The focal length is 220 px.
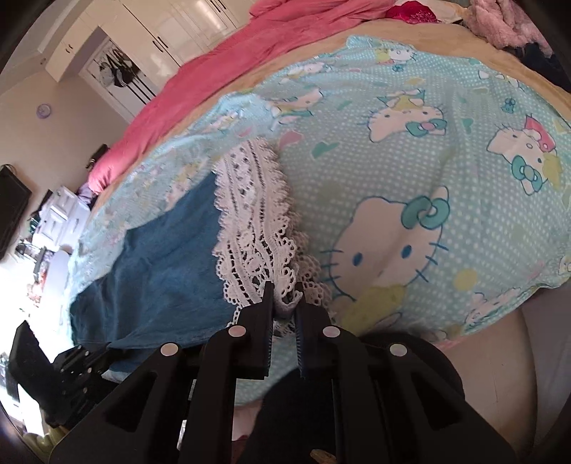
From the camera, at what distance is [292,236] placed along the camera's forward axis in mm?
148

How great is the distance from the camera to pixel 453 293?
10.3cm

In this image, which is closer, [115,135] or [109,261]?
[109,261]

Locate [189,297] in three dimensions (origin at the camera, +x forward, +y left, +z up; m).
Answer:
(0.177, 0.084, -0.056)

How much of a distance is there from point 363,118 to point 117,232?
0.56m

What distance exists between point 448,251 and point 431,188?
4.9 cm

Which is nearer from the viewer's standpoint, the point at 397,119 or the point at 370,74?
the point at 397,119

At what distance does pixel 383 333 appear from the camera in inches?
4.30

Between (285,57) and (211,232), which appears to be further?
(285,57)

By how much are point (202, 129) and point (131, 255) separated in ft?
1.08

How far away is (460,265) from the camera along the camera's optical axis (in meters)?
0.10

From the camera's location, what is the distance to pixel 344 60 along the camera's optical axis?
315mm

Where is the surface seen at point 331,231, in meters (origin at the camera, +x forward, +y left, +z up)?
(0.153, -0.034, 0.002)

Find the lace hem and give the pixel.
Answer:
(253, 214)

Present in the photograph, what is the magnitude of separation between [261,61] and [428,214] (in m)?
0.80

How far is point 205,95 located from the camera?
0.63 metres

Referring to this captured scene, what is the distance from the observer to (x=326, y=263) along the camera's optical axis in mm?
145

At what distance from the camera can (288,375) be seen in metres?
0.13
